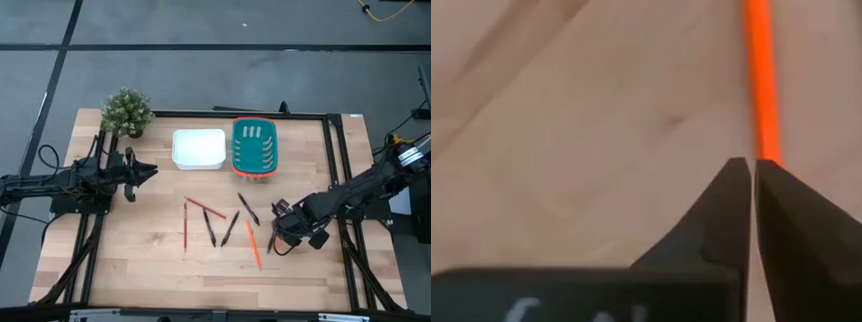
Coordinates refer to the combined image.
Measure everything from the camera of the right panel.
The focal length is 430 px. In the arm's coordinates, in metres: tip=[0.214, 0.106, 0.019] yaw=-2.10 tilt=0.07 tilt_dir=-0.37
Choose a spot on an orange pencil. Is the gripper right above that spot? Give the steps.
Orange pencil: at (751, 21)
Going straight down, the gripper lands at: (731, 125)
Error right in the picture ~ 0.006 m
Error up in the picture ~ 0.038 m
Picture right, in the arm's axes = (cos(yaw), sin(yaw)) = (cos(-2.10), sin(-2.10)) = (-0.505, -0.863)
Picture up, in the arm's axes = (-sin(yaw), cos(yaw)) = (0.863, -0.505)
Move = error right * picture right + error up * picture up = 0.006 * (-0.505, -0.863) + 0.038 * (0.863, -0.505) = (0.030, -0.024) m
Target = tip + move = (0.214, 0.106) + (0.030, -0.024) = (0.244, 0.082) m
Distance to move = sqrt(0.030**2 + (-0.024)**2) = 0.038 m
Lined up (within 0.02 m)? 0.038 >= 0.02, so no
